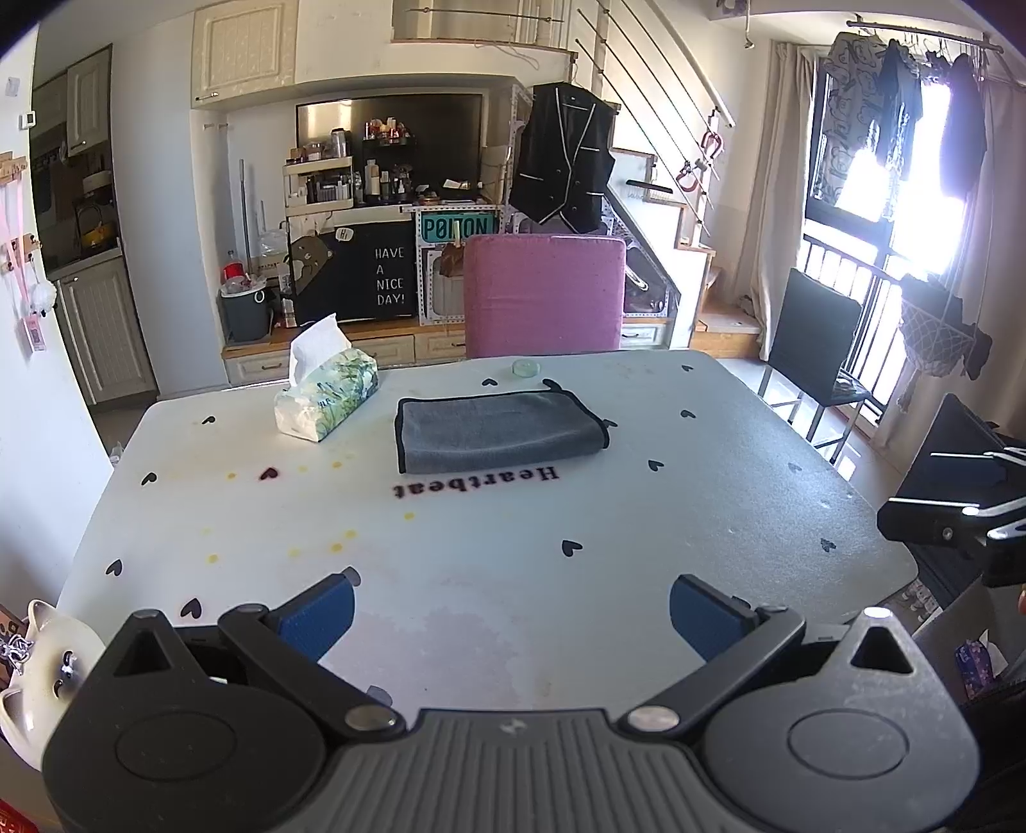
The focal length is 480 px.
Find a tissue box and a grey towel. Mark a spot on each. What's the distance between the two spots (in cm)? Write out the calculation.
Tissue box: at (325, 396), depth ≈ 67.0 cm
Grey towel: at (497, 427), depth ≈ 71.4 cm
Gap across the image ≈ 25.9 cm
Depth gap = 71.4 - 67.0 = 4.4 cm
Total distance = √(gap across the image² + depth gap²) = √(25.9² + 4.4²) = 26.3 cm
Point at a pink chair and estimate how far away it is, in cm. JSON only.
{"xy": [544, 294], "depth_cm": 205.5}
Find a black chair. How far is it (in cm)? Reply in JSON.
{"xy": [811, 349], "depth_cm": 164.7}
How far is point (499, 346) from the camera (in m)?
2.115
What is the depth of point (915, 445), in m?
1.862
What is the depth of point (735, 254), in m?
2.832
